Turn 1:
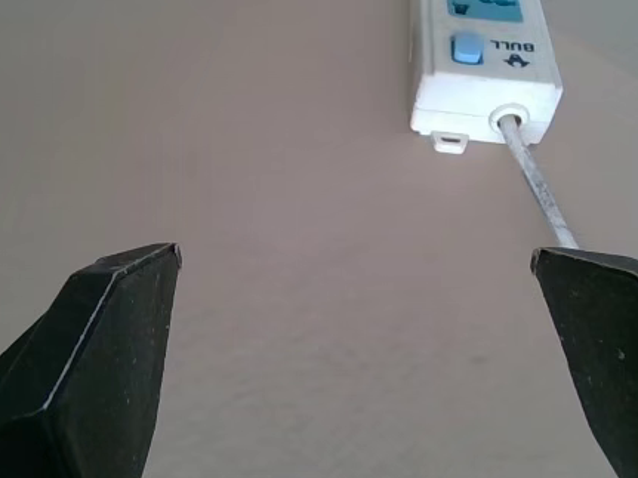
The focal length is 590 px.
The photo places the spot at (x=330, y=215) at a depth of 24.1 centimetres.
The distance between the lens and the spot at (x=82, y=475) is 6.4 centimetres.
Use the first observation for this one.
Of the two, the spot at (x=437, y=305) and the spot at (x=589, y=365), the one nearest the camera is the spot at (x=589, y=365).
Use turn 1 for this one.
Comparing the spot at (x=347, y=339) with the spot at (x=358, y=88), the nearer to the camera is the spot at (x=347, y=339).
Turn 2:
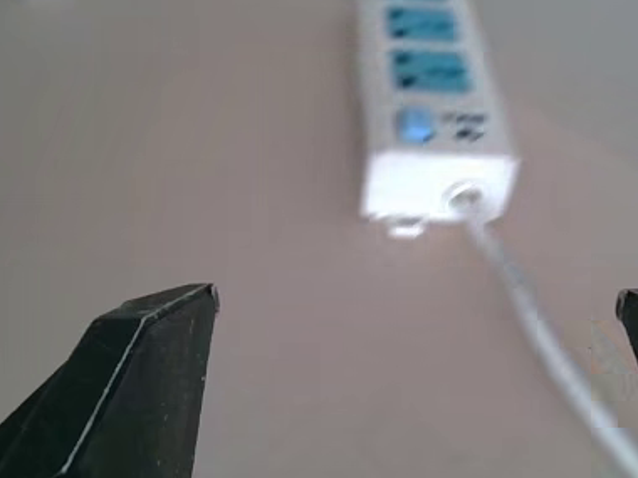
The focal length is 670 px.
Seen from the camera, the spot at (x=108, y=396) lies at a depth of 6.7 centimetres.
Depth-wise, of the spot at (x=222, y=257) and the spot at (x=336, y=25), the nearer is the spot at (x=222, y=257).
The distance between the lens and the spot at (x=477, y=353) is 24.0 centimetres.
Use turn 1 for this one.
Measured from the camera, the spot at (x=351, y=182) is 25.0 centimetres away.
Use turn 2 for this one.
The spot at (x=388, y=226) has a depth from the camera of 27.6 centimetres.
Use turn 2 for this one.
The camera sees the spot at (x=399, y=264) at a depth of 26.6 centimetres.
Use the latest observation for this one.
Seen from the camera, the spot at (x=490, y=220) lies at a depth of 27.9 centimetres.
